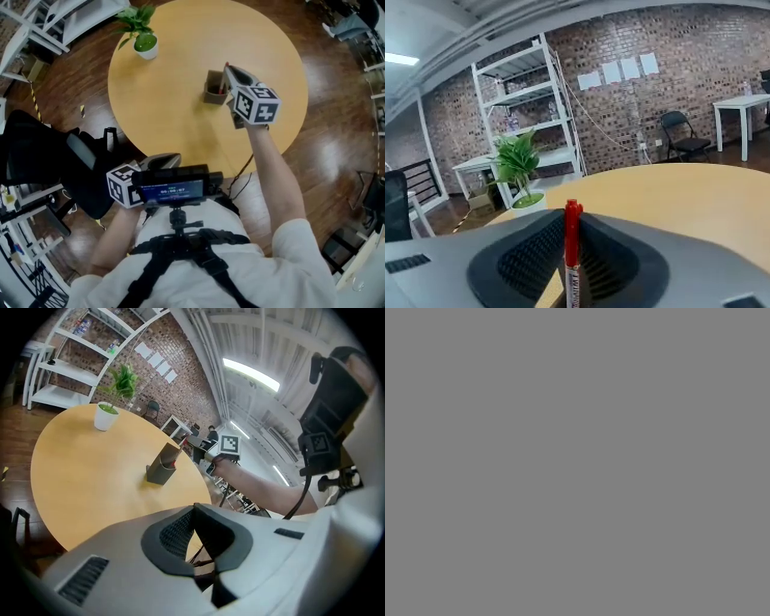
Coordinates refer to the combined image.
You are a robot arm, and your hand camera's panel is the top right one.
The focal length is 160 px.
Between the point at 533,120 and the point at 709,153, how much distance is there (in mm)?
2670

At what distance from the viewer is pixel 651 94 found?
1902mm

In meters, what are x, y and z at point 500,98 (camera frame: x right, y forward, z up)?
(-0.867, 1.579, 0.605)

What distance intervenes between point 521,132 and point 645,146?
1617 millimetres

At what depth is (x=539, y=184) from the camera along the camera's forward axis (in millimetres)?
2174

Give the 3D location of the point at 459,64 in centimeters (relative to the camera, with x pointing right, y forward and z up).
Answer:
(-208.8, 206.1, 152.9)

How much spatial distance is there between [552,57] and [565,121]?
94.1cm

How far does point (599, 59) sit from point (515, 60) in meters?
1.094

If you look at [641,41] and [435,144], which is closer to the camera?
[641,41]

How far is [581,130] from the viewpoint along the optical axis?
216.5 centimetres

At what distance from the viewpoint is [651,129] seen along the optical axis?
201.7 cm

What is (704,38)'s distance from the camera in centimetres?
157.3

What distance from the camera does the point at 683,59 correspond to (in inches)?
67.44

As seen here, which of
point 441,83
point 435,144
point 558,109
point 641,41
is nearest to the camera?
point 558,109

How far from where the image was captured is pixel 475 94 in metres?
2.198

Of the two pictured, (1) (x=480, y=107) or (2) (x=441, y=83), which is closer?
(1) (x=480, y=107)

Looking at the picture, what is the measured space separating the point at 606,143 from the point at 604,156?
18.2 centimetres

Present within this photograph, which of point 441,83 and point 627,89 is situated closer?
point 627,89

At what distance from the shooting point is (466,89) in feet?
7.200

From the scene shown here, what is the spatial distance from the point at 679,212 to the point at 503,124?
2451mm

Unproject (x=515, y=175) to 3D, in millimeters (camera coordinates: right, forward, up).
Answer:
(-159, 387, -58)

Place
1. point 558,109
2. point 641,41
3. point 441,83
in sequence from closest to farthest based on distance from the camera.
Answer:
1. point 558,109
2. point 641,41
3. point 441,83

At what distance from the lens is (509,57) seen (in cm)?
140.5
